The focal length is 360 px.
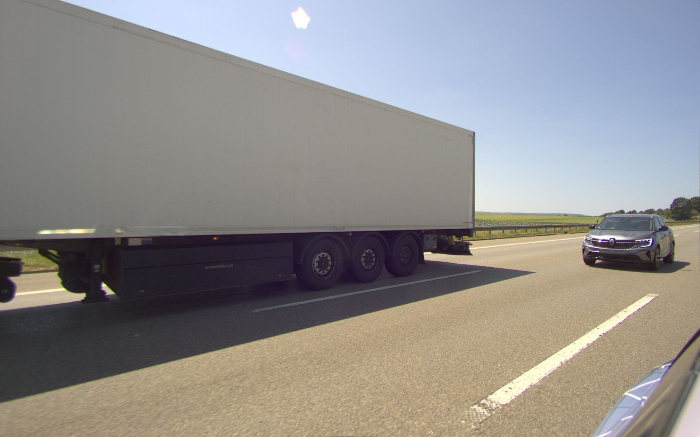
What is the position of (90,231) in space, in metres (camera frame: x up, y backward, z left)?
(-0.21, -4.64, 3.27)

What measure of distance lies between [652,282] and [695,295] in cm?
144

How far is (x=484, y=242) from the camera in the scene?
65.4 feet

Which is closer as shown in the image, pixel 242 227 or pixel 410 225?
pixel 242 227

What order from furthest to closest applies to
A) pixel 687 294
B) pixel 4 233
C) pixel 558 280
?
pixel 558 280 → pixel 687 294 → pixel 4 233

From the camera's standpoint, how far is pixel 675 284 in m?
7.97

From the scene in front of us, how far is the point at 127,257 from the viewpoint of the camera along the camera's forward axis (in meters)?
5.26

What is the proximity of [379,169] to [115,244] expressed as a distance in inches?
209

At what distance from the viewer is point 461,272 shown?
9.43 metres

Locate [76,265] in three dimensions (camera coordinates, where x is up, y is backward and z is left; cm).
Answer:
(-69, -511, 380)

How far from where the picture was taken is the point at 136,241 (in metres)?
5.31

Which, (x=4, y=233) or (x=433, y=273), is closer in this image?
(x=4, y=233)

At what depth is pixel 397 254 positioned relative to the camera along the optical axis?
9.01 metres

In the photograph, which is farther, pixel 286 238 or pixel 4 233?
pixel 286 238

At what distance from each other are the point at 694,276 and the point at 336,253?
9009mm

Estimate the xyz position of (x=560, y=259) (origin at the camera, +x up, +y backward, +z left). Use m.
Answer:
(-1.49, -12.56, -7.47)

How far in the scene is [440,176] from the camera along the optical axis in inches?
386

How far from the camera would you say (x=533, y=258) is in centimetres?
1277

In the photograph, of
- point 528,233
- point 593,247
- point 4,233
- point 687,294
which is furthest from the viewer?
point 528,233

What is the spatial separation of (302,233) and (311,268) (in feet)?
2.43

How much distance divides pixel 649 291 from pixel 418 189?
5081 mm

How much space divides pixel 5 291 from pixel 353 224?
543 centimetres

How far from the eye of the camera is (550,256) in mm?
13196
